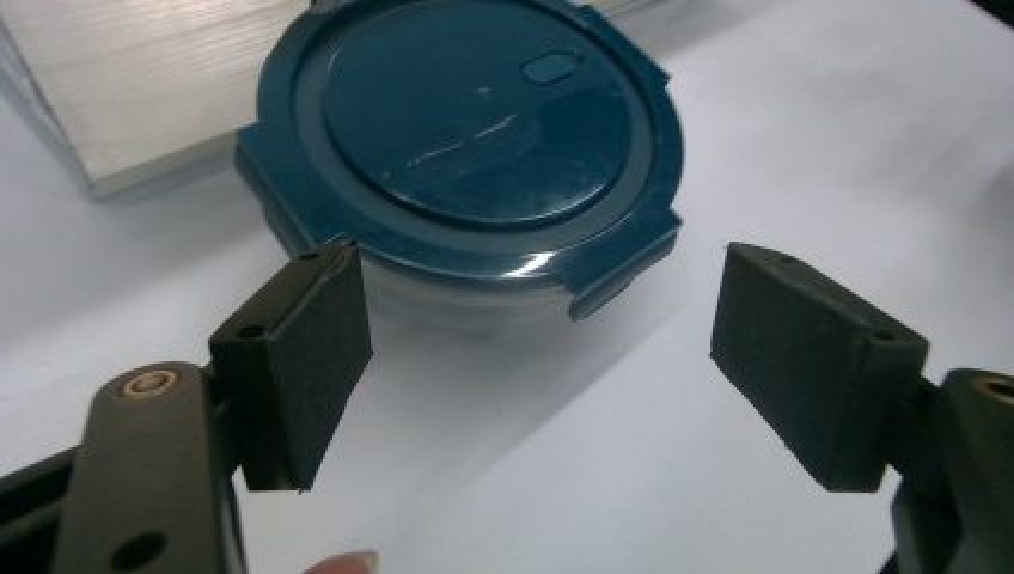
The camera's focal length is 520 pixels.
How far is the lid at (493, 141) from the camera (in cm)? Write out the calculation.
Physical size ≈ 14.2 cm
Edges: (260, 88), (675, 184)
Size in the image = √((675 − 260)² + (184 − 88)²) = 426 px
Depth = focal length × physical size ÷ size in the image = 520 × 14.2 ÷ 426 = 17.3 cm
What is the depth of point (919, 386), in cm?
7.5
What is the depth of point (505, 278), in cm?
15.0
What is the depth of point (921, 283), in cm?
27.3
